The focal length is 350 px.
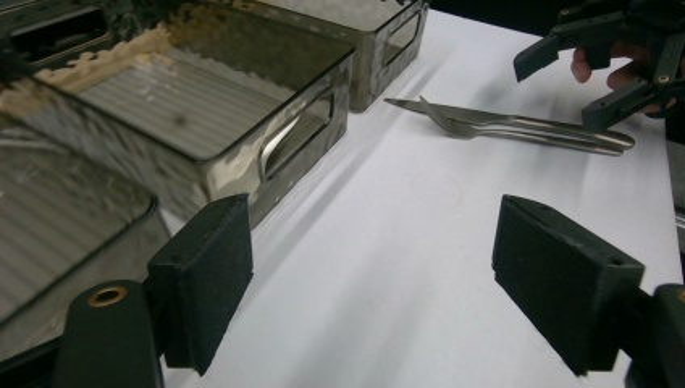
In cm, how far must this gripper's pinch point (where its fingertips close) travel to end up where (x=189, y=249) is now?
5.9

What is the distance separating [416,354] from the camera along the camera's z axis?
0.620 ft

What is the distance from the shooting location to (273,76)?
0.33 m

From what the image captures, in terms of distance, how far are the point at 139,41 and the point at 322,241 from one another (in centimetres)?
30.9

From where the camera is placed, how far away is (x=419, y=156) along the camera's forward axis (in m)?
0.30

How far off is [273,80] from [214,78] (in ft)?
0.24

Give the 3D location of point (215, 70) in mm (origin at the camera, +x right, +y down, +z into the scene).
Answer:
(-132, -128, 362)

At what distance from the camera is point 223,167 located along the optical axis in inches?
7.08

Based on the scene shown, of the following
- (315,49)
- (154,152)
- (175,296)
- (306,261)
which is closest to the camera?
(175,296)

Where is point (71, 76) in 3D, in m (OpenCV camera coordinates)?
(-0.253, -0.110, 0.325)

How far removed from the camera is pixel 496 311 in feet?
0.68

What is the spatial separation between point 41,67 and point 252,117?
0.618 feet

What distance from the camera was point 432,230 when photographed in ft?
0.80

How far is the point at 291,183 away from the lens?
0.26 meters

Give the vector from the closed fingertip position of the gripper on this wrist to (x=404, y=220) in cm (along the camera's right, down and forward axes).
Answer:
(3.4, 1.1, 13.6)

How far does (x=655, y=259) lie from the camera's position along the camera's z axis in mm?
238

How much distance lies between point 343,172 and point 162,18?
26.7cm

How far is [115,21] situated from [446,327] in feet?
1.32

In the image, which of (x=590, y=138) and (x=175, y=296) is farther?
(x=590, y=138)

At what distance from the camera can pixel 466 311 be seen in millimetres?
207

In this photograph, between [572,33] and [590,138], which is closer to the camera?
[572,33]

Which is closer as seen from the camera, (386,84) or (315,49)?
(315,49)

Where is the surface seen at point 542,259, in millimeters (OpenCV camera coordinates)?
(45, 15, 79)

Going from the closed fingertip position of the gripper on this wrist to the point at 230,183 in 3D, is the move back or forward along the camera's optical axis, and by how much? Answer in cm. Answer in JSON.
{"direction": "forward", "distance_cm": 7.8}

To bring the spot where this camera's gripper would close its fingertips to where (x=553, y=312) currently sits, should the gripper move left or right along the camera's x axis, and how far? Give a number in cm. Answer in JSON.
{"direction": "right", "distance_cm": 3.7}

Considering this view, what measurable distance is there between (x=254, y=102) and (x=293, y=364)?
23.8 centimetres

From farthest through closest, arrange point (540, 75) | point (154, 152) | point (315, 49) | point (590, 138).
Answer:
point (540, 75)
point (590, 138)
point (315, 49)
point (154, 152)
